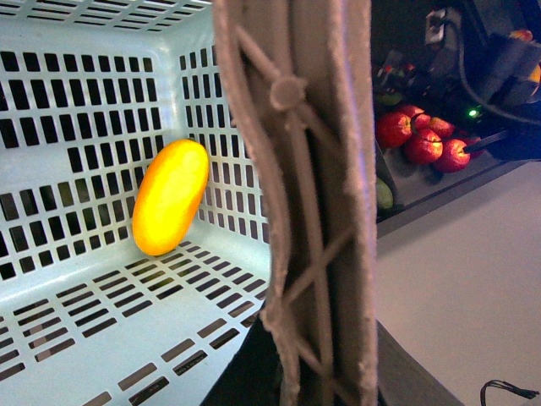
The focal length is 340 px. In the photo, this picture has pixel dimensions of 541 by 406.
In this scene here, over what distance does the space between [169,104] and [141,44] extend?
0.055 m

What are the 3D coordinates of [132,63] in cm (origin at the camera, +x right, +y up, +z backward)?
(-12.3, 12.9, -29.8)

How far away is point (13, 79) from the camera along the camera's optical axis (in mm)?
246

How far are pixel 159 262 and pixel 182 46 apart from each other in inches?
7.77

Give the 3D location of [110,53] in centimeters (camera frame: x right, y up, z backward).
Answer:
(-13.6, 13.1, -28.4)

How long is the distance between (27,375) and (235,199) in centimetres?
19.3

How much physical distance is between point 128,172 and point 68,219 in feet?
0.212

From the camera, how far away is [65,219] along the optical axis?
0.288 meters

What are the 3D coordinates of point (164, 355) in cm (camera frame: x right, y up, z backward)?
(-6.9, -9.6, -21.9)

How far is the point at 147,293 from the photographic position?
0.277m

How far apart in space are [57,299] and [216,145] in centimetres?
18.5

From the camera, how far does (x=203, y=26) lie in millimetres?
270

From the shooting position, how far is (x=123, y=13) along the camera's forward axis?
23.9cm

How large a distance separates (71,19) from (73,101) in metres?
0.061

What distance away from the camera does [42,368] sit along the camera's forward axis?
212mm

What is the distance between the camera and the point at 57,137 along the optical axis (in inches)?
10.66

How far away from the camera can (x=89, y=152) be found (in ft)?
0.948

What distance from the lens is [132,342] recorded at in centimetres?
23.0
